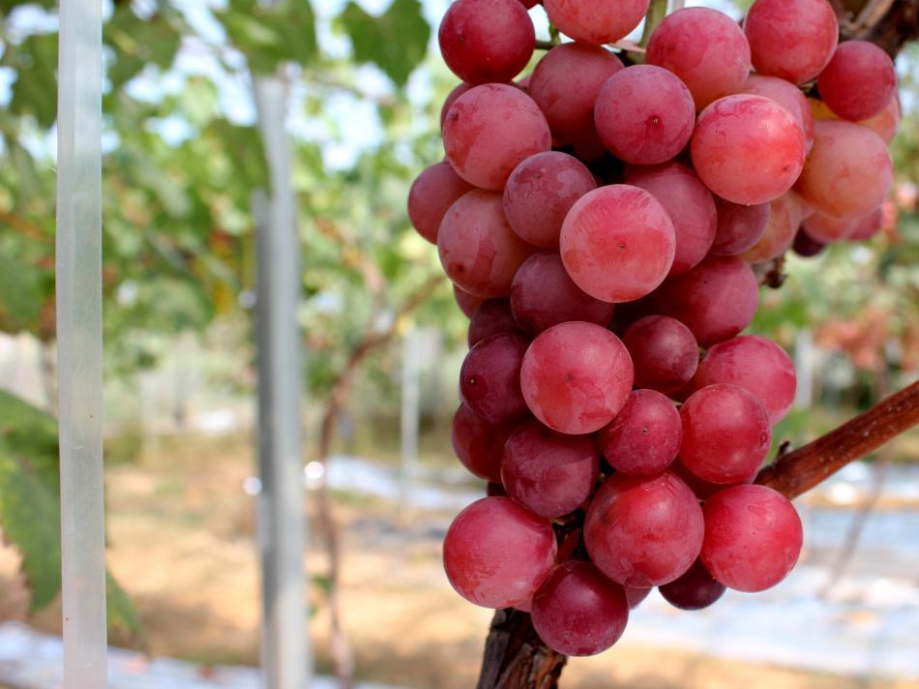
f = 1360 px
### Would you mind estimating how wide the single grape at column 643, row 528 is?
2.5 cm

### Width of the pink grape at column 617, row 242 please.
2.5 cm

